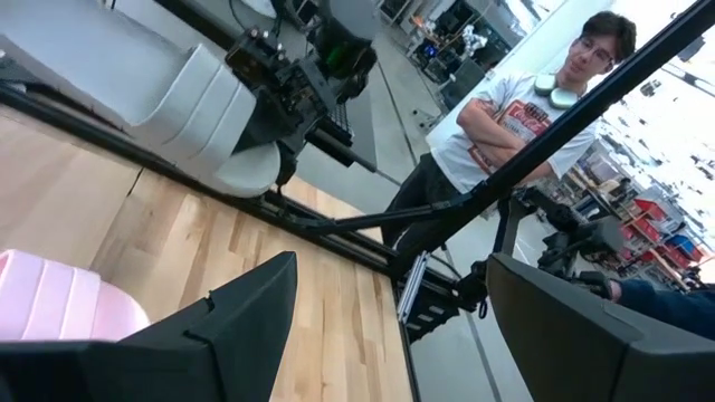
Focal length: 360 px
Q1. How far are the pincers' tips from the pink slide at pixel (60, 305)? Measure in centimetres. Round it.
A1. Approx. 33 cm.

